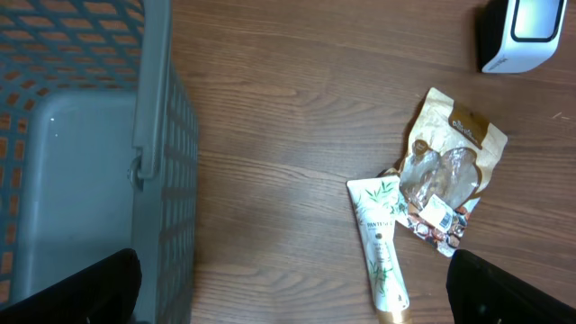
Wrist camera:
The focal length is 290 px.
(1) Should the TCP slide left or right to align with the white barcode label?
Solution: right
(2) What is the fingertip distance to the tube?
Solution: 36.1 centimeters
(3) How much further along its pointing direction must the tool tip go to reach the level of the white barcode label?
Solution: 28.7 centimeters
